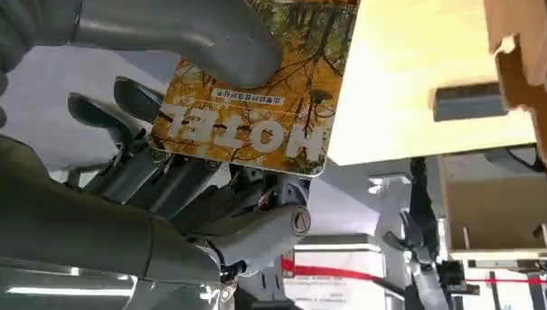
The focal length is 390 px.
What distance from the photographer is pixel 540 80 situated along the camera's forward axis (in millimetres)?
115

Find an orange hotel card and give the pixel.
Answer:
(306, 83)

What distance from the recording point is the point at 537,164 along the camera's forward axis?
1.033 m

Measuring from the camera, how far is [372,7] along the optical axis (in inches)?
10.43

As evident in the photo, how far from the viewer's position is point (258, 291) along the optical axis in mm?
1293
